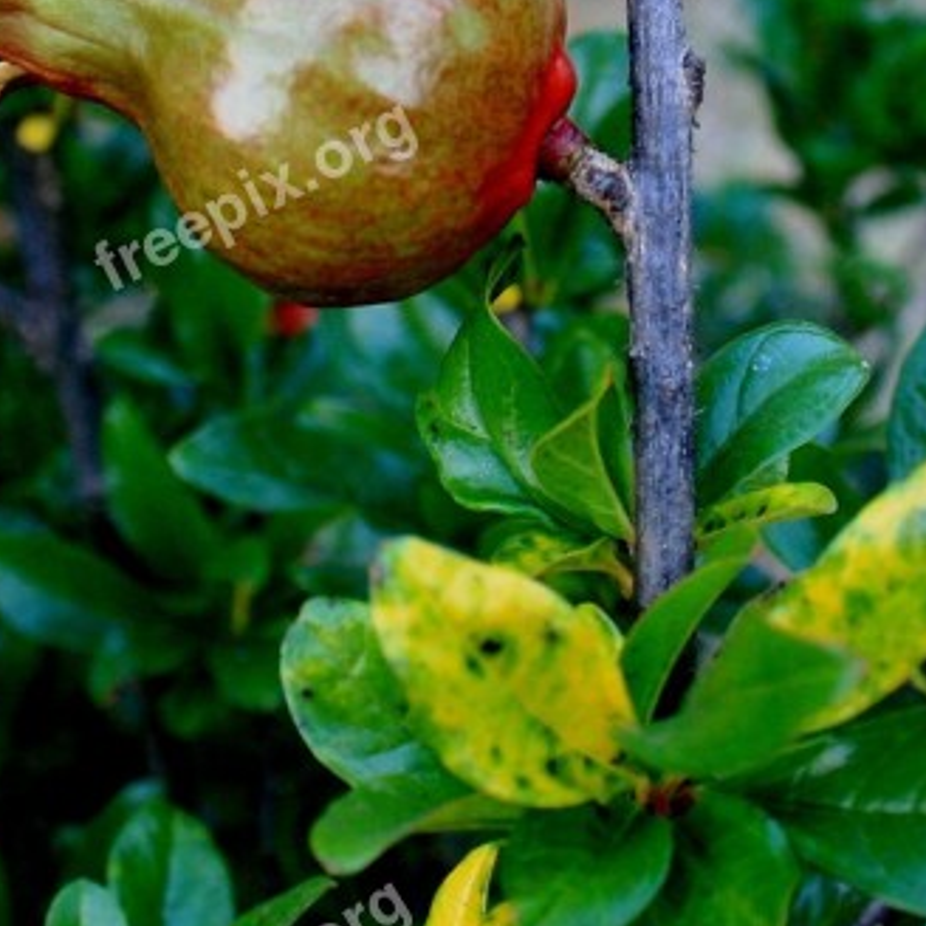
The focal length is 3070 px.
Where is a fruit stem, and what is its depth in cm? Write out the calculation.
Pixel: (588, 176)
Edges: (549, 131), (630, 247)
Apparent span = √((630 − 549)² + (247 − 131)²) = 141 px
Physical span ≈ 1.4 cm
Distance from the camera = focal length × physical span ÷ apparent span = 3070 × 1.4 ÷ 141 = 30.5 cm
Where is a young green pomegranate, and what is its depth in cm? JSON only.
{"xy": [278, 43], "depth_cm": 28.3}
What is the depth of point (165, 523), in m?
0.445
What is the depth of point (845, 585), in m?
0.270
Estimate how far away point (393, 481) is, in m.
0.416
